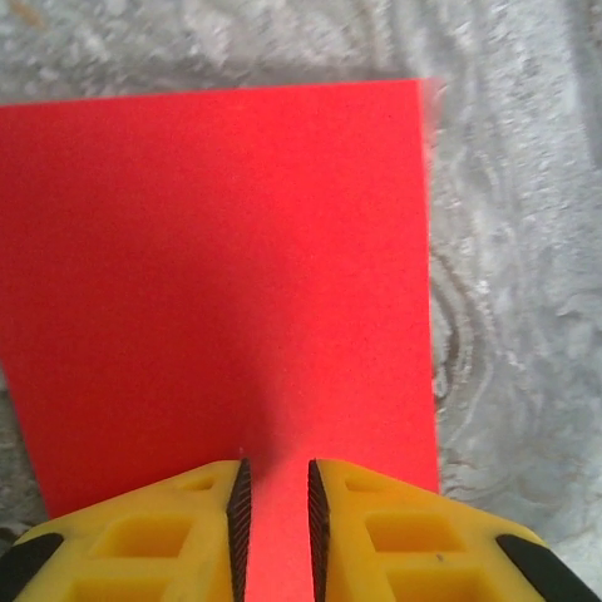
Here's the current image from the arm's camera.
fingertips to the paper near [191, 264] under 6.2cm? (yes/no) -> yes
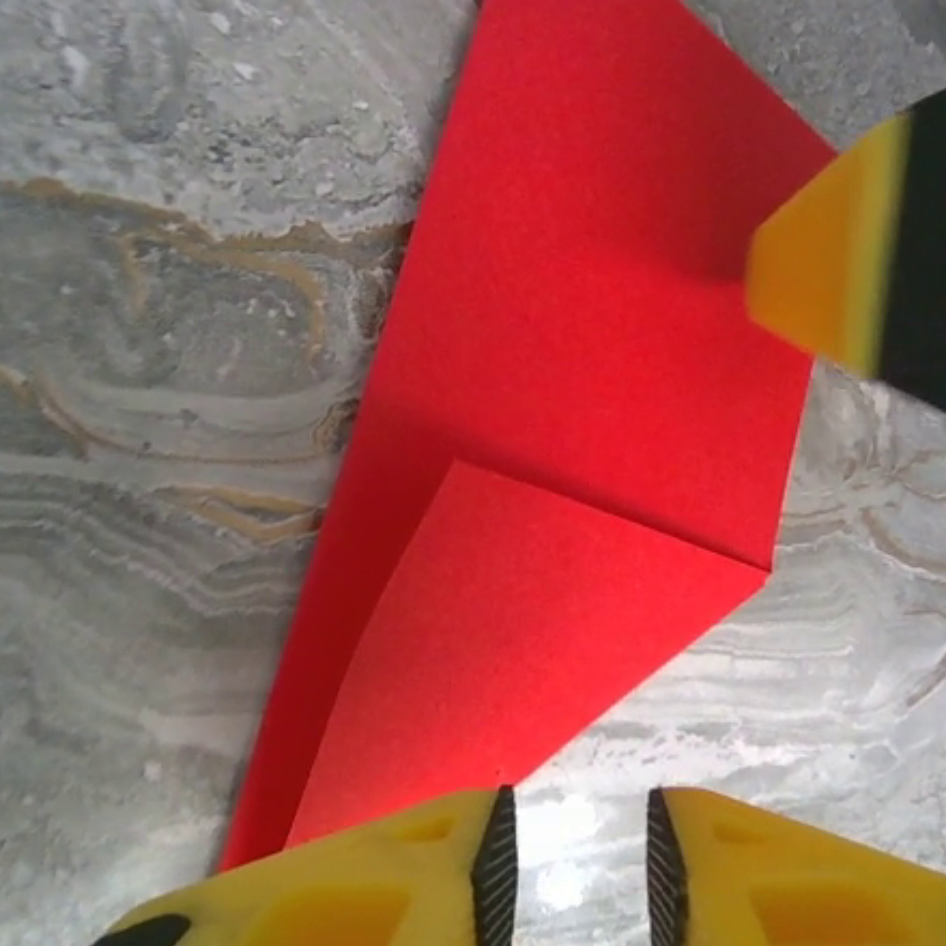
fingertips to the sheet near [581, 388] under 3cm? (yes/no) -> no
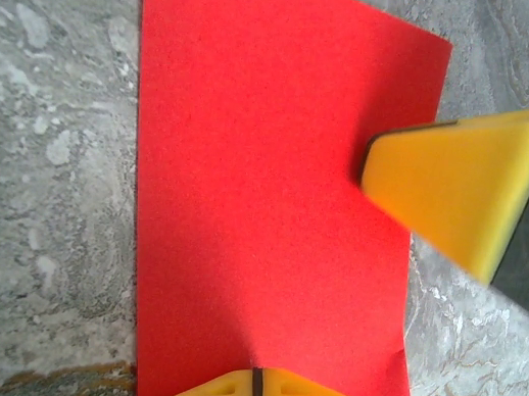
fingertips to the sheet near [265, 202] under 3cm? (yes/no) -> no
